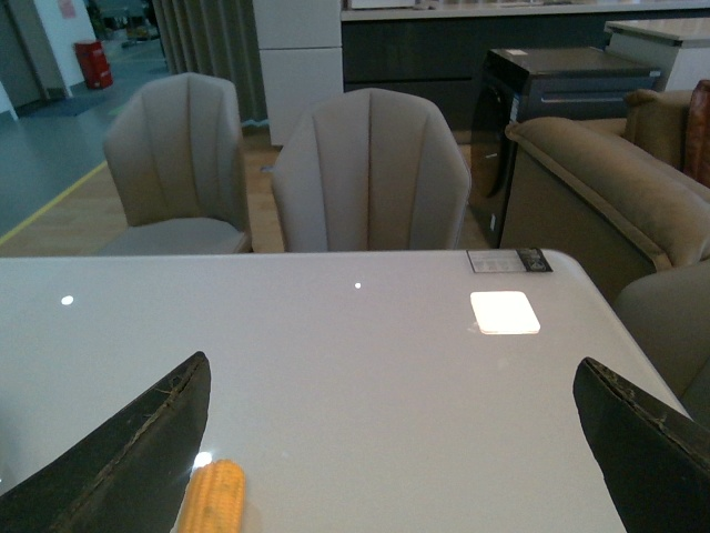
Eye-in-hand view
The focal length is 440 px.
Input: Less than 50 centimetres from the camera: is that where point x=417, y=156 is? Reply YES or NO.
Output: NO
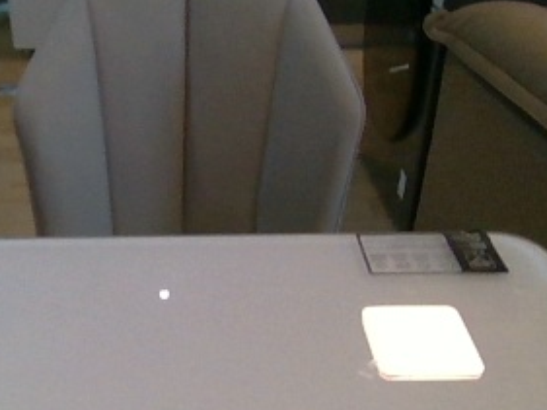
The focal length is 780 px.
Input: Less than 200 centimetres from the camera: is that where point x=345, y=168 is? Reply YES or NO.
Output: YES
